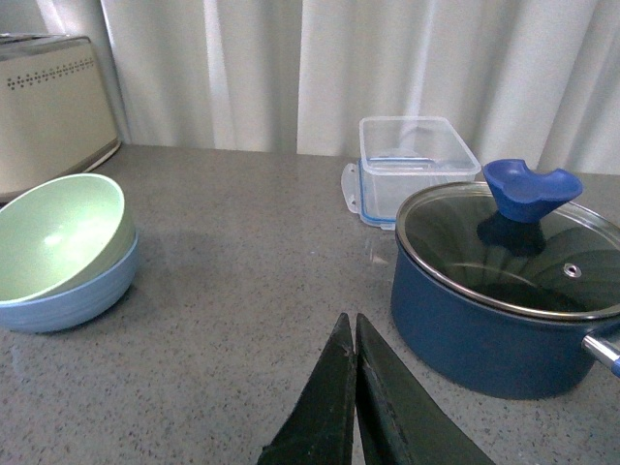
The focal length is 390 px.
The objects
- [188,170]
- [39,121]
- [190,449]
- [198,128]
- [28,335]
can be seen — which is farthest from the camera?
[198,128]

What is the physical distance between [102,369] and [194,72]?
0.50 meters

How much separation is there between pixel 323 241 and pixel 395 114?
297 mm

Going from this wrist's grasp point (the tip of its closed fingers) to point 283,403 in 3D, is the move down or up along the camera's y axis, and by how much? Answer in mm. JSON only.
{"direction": "down", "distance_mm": 92}

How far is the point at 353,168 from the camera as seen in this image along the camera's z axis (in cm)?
59.4

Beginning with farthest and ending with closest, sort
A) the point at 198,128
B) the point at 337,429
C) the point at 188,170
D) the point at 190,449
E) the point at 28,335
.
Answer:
1. the point at 198,128
2. the point at 188,170
3. the point at 28,335
4. the point at 190,449
5. the point at 337,429

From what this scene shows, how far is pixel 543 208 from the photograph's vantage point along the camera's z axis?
0.25 m

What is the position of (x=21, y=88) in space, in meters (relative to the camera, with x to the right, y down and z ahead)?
(-0.356, -0.183, 0.471)

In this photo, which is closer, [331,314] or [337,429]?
[337,429]

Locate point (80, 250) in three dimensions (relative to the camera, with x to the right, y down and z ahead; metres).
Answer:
(-0.219, 0.013, 0.366)

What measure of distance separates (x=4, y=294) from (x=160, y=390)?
0.16 meters

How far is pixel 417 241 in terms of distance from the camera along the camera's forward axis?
0.27 meters

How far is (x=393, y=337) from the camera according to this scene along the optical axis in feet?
1.04

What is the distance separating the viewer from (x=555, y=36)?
50.2cm

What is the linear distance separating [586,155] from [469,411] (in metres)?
0.54

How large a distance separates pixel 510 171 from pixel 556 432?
0.18m

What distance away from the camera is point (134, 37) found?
0.59 metres

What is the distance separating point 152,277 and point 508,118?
54.2cm

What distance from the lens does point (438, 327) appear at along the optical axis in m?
0.26

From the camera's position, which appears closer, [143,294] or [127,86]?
[143,294]

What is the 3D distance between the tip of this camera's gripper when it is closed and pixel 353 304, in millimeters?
255

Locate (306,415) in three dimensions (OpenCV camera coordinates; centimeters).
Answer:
(-0.1, 3.0, 6.5)

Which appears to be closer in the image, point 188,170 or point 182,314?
point 182,314

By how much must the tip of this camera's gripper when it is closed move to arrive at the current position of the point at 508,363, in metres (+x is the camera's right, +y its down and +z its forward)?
(0.118, 0.058, 0.144)

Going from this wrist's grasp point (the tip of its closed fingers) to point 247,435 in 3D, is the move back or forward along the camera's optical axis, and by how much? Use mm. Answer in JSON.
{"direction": "forward", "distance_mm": 146}

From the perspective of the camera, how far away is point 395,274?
0.31 meters

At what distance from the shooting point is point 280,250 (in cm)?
42.4
